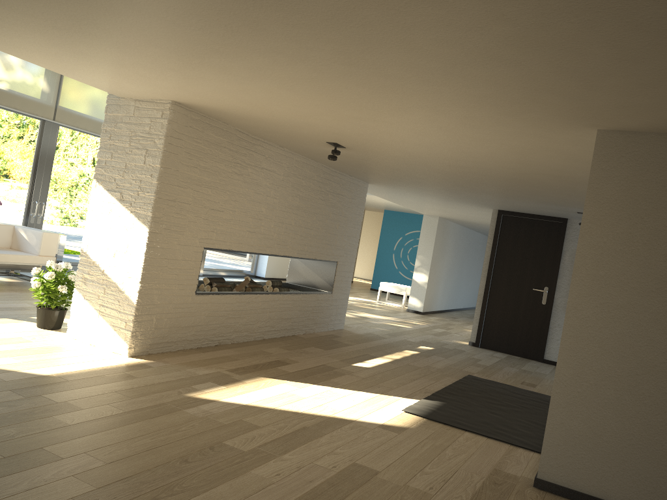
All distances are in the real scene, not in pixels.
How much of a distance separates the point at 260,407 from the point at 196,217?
5.86 feet

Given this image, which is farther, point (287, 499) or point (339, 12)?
point (287, 499)

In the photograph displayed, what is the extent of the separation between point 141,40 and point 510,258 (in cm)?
626

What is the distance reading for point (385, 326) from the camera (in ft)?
28.3

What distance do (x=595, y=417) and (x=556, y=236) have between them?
514 centimetres

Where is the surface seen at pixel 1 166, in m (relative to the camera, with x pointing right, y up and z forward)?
(-4.27, 0.97, 7.43)

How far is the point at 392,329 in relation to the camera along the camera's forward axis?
8471mm

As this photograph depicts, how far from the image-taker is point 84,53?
3.37 metres

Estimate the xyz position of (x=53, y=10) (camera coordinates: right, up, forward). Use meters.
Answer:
(-1.30, 1.08, 2.67)

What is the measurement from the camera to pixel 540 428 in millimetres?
4279

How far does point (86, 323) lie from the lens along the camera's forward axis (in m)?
4.54

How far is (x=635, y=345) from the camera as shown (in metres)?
2.94

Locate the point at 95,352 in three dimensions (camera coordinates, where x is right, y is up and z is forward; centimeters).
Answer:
(-177, -82, 430)

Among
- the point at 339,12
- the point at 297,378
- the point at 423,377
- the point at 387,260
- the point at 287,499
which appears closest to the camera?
the point at 339,12

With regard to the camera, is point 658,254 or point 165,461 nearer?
point 165,461

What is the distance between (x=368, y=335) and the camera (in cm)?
745

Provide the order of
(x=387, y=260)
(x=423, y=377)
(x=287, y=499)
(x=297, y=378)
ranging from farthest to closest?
(x=387, y=260), (x=423, y=377), (x=297, y=378), (x=287, y=499)

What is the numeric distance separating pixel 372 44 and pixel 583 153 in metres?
1.99

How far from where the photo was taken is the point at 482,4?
6.10 ft

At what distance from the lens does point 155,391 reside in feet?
11.9

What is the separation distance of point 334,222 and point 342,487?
448 cm

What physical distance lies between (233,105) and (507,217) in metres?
5.08

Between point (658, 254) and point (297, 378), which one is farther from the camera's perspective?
point (297, 378)
